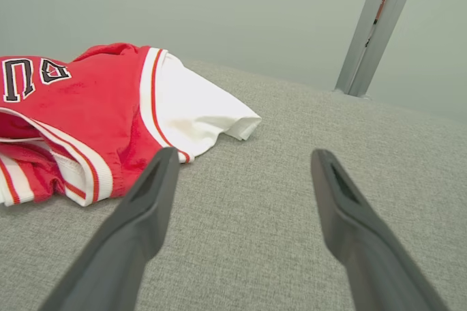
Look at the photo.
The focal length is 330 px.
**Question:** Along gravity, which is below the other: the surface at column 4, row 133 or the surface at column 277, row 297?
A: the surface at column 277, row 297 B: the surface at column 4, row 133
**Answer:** A: the surface at column 277, row 297

